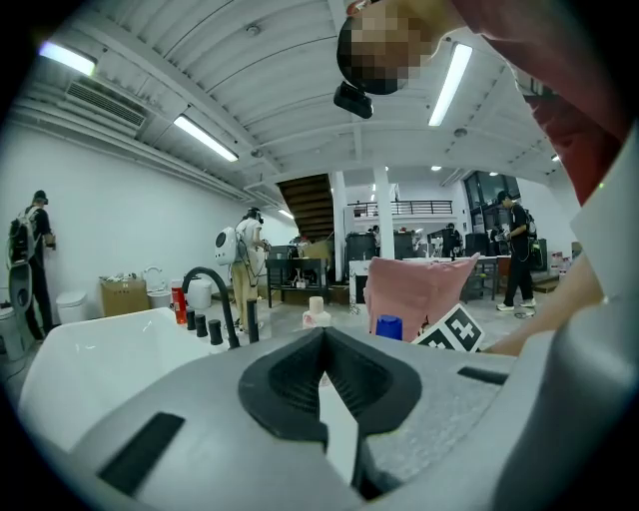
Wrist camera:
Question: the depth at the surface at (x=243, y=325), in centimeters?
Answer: Estimated at 160.3 cm.

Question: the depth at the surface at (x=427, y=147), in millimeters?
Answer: I'd say 2215 mm.

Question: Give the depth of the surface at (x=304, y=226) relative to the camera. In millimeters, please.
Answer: About 4750 mm from the camera.

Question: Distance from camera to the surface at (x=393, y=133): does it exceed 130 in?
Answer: no

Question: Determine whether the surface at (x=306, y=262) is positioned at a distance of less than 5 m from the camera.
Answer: yes

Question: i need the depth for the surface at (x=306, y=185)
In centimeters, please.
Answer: The camera is 362.5 cm from the surface at (x=306, y=185).

